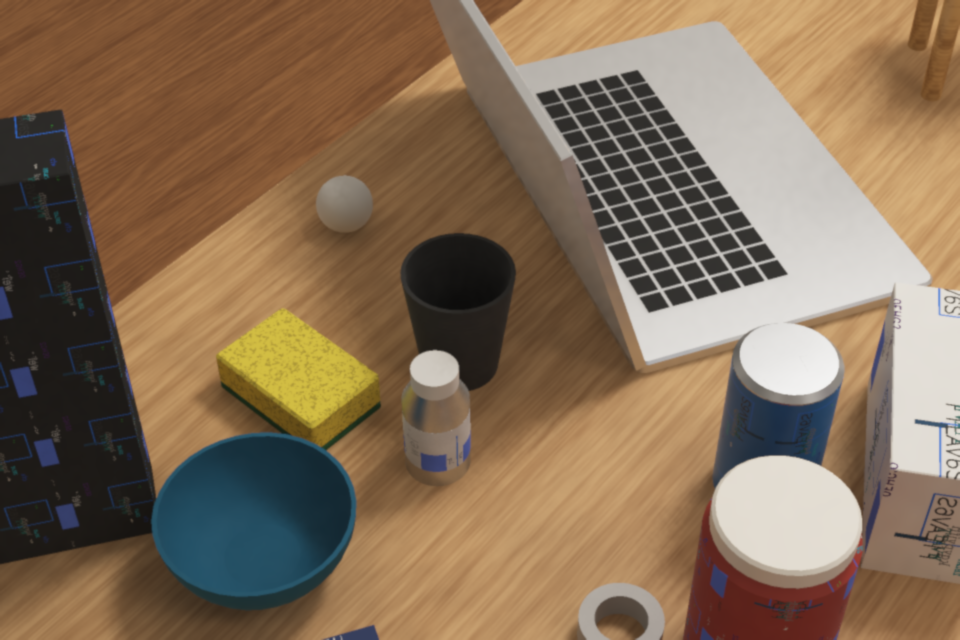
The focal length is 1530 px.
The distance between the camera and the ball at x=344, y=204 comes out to 113.7 centimetres.
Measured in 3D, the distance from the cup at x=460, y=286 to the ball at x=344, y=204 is 13.2 centimetres.
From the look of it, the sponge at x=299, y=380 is 101.8 centimetres from the camera.
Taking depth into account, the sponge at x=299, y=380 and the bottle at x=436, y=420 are 11.6 centimetres apart.
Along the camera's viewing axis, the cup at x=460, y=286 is 106.0 centimetres out.
